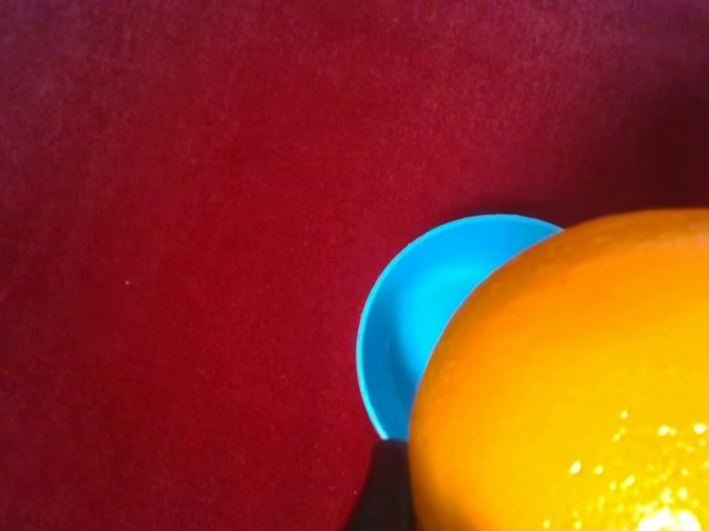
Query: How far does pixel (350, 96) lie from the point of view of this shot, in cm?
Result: The camera sees pixel (350, 96) at a depth of 33.9 centimetres.
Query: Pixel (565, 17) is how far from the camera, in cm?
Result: From the look of it, pixel (565, 17) is 35.3 centimetres from the camera.
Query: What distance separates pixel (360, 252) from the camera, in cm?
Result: The range from the camera to pixel (360, 252) is 33.3 centimetres.
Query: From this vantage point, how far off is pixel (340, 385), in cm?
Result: From the lens, pixel (340, 385) is about 32.3 centimetres away.
